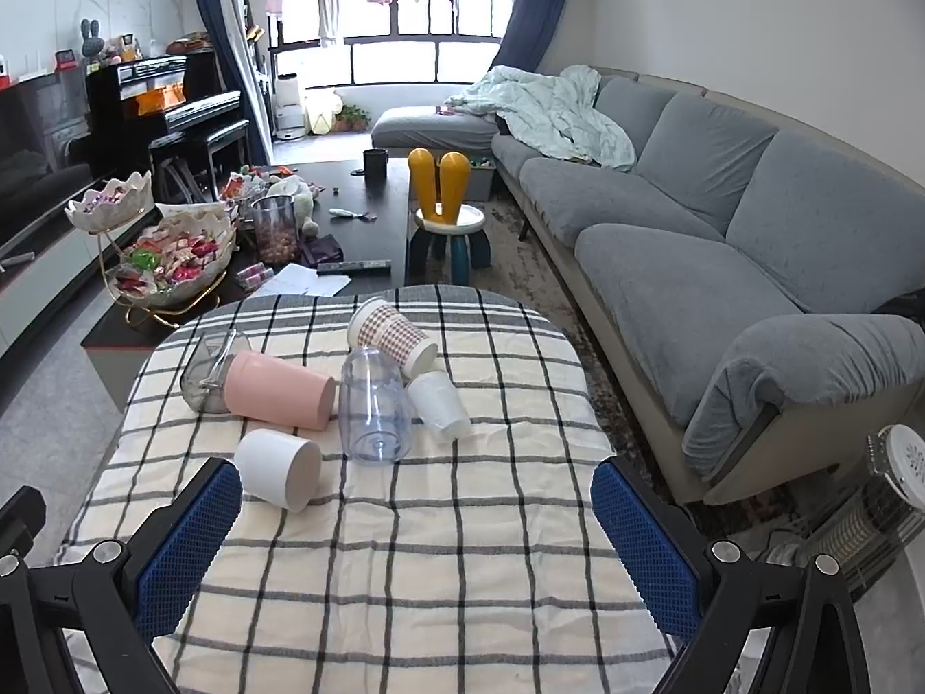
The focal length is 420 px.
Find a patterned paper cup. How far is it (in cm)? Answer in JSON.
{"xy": [377, 325], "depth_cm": 48.6}
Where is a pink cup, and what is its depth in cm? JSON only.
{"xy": [263, 387], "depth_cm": 41.4}
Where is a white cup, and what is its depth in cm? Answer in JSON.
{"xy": [278, 467], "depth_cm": 33.1}
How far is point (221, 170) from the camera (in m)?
2.76
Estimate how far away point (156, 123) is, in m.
1.82
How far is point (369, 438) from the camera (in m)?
0.38
